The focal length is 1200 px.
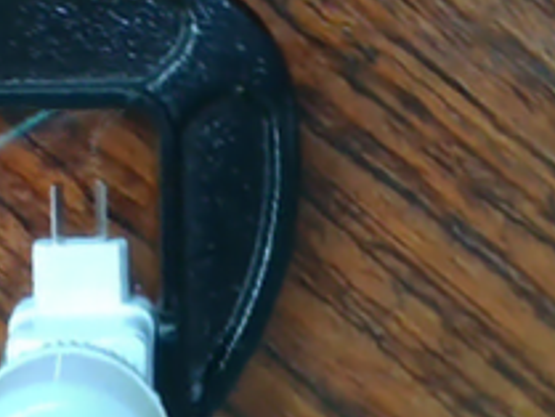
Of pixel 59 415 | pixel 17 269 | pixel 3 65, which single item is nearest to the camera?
pixel 59 415

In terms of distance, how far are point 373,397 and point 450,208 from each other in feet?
0.203

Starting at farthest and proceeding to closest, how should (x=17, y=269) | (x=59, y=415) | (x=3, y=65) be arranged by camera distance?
1. (x=17, y=269)
2. (x=3, y=65)
3. (x=59, y=415)

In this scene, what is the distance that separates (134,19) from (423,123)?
0.093m

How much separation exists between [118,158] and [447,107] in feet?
0.326

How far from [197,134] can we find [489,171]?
3.51 inches

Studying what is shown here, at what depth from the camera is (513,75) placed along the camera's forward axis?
1.219 ft

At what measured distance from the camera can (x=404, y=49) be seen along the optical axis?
36.7 cm

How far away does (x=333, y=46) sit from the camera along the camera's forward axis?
36.4cm

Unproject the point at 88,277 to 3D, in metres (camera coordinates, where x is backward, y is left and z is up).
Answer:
(-0.350, 0.055, -0.021)

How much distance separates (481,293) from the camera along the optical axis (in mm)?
379

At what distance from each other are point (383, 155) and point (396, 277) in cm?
3.7

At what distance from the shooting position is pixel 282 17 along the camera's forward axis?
36.2 centimetres

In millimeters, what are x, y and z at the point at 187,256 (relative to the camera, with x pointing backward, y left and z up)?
(-353, 26, -14)

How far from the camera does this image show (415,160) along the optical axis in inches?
14.63

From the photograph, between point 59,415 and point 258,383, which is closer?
point 59,415

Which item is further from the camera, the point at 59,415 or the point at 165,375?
the point at 165,375

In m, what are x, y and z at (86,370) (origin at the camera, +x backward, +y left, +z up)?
(-0.275, 0.044, -0.037)

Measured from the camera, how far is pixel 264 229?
0.353m

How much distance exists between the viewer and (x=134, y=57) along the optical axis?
34.5 centimetres

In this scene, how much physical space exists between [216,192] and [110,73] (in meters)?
0.047

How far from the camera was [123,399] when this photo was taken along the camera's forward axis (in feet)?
0.866

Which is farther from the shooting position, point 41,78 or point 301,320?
point 301,320
